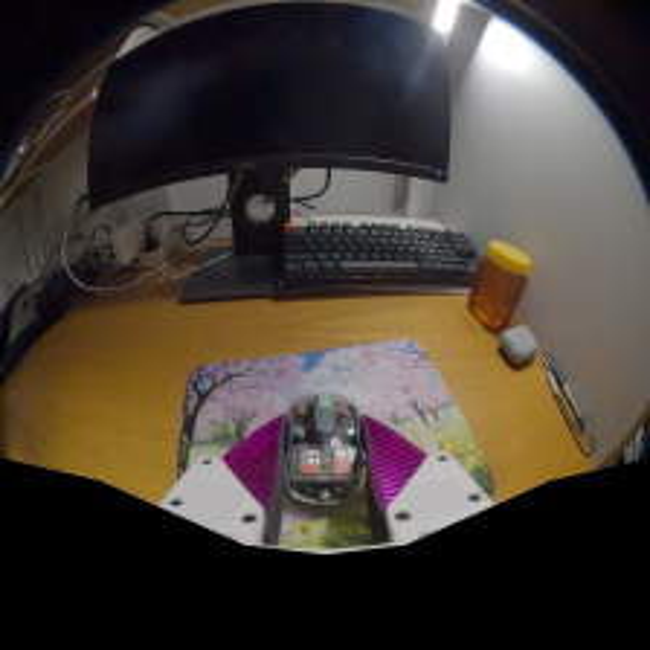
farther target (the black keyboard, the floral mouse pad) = black keyboard
